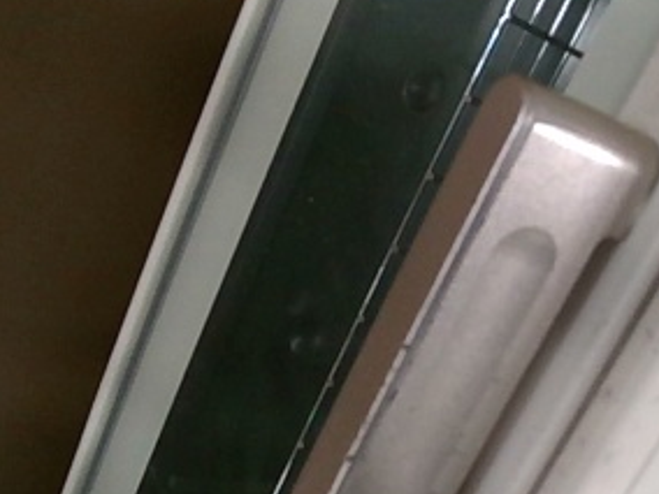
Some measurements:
Between pixel <68, 351> and the long silver bar handle at <479, 325>, the more distant from the lens is pixel <68, 351>.
Pixel <135, 221> sits 317 millimeters from the camera.
Of pixel <395, 40> and pixel <121, 483>, the more distant from the viewpoint is pixel <121, 483>.
As far as I can tell, pixel <349, 451> is 134 millimeters from the camera.
